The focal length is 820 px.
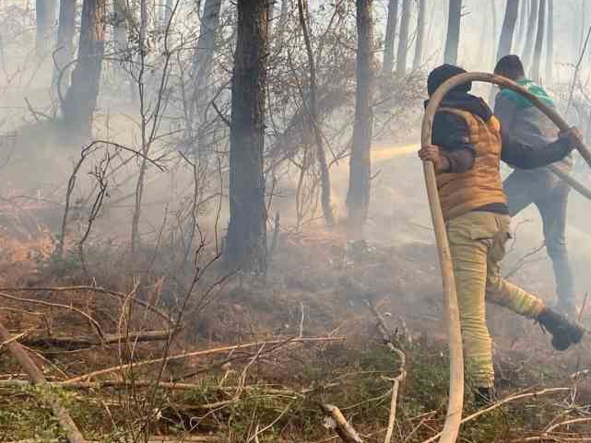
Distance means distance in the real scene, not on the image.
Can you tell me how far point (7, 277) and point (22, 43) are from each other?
1996 centimetres

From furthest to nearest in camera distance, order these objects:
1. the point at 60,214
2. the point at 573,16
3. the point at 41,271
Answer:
the point at 573,16 > the point at 60,214 > the point at 41,271

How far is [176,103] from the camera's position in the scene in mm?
17525

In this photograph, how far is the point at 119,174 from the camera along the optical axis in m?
12.0

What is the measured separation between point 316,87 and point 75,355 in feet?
24.8

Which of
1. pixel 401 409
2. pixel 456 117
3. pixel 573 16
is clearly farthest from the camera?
pixel 573 16

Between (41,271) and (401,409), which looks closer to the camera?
(401,409)

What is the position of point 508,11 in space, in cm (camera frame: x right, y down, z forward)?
(482, -476, 1824)

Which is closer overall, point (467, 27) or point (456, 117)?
point (456, 117)

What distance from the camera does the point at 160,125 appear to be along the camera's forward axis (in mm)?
16290

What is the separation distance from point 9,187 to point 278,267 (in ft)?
14.5

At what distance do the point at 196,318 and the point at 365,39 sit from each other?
19.2 ft

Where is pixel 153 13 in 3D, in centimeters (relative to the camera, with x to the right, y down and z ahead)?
(-301, -443, 1718)

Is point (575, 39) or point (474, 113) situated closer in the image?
point (474, 113)

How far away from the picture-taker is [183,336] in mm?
5857

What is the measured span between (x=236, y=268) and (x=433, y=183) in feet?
10.0

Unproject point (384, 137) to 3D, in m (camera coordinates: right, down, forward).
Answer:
(1.76, -1.68, 16.19)

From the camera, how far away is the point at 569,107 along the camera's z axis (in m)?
21.9

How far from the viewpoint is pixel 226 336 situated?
6.17m

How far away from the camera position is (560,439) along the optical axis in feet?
14.4

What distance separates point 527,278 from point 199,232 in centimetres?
418

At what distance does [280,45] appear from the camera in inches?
413

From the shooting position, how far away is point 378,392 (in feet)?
15.3
